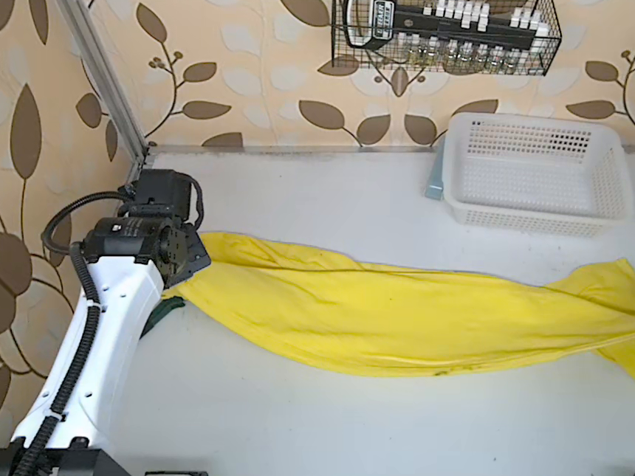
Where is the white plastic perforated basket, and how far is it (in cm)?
(560, 178), 118.0 cm
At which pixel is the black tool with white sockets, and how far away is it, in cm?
(373, 19), 87.2 cm
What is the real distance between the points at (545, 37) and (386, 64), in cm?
36.9
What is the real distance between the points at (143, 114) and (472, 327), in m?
0.834
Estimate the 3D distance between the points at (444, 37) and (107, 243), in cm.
59.8
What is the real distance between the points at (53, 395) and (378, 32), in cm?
68.6
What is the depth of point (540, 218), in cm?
101.6
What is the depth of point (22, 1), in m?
0.869
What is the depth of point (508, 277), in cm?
100.7
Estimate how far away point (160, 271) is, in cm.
54.2
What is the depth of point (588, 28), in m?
1.030
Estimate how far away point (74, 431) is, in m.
0.412
